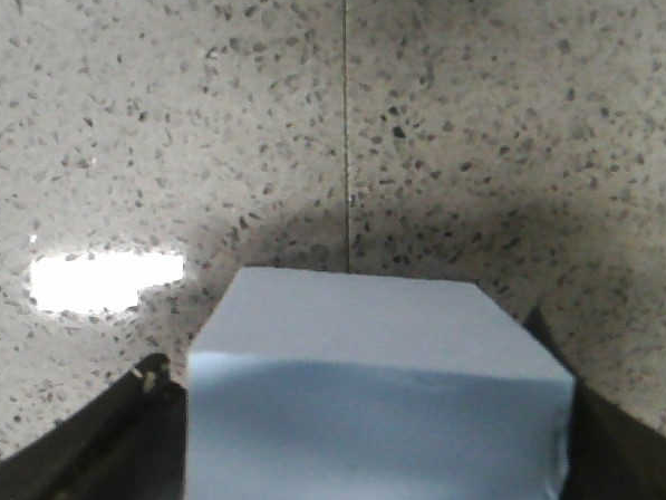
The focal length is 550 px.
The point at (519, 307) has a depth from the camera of 14.4 centimeters.
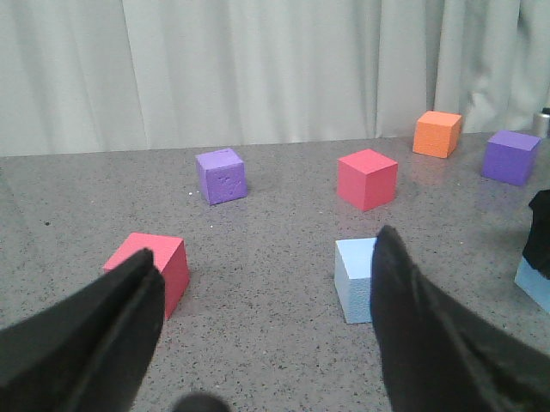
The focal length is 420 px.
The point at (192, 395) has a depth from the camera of 35.7 centimeters.
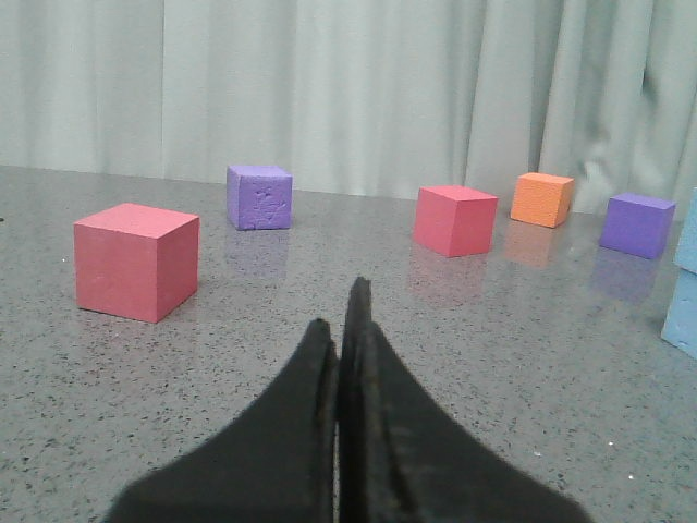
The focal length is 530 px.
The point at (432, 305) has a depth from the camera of 42.9 centimeters.
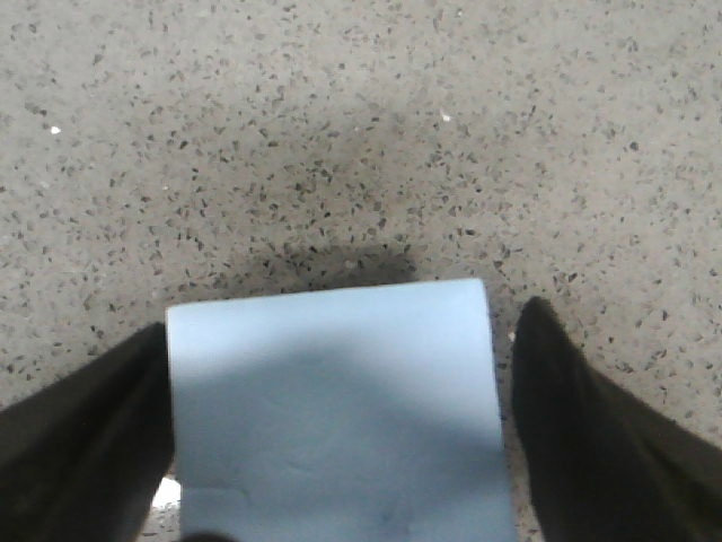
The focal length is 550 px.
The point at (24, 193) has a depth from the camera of 15.6 centimeters.
